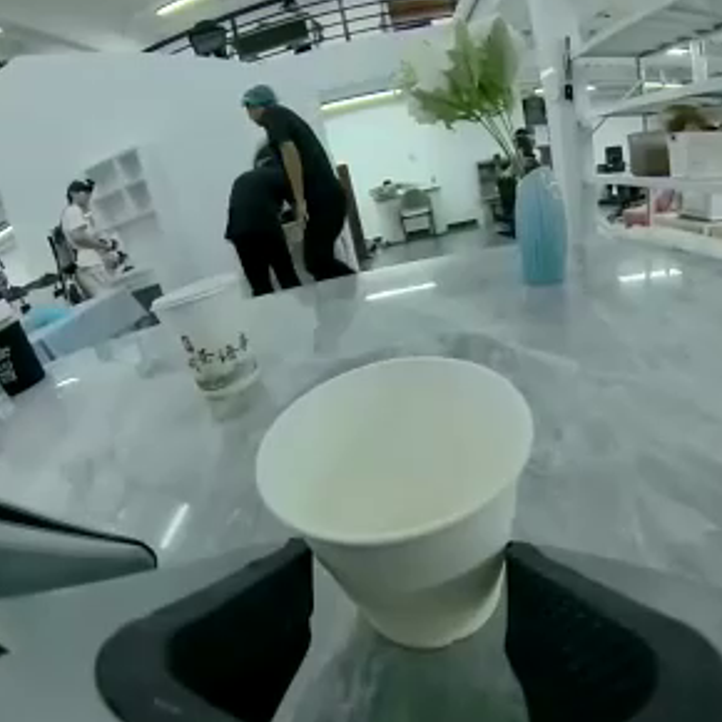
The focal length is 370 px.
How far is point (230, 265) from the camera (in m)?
3.44
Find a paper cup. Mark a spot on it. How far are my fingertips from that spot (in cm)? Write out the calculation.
Where the fingertips would meet: pixel (378, 543), depth ≈ 10.7 cm
Paper cup: pixel (207, 312), depth ≈ 26.7 cm
Ahead = object depth − fingertip depth = 26.7 − 10.7 = 16.0 cm
Right of the fingertips ≈ -14.1 cm
Down from the fingertips ≈ -9.4 cm
Distance = √(ahead² + right² + down²) = √(16.0² + (-14.1)² + (-9.4)²) = 23.3 cm
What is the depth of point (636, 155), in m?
1.74
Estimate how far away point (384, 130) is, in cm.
481.6
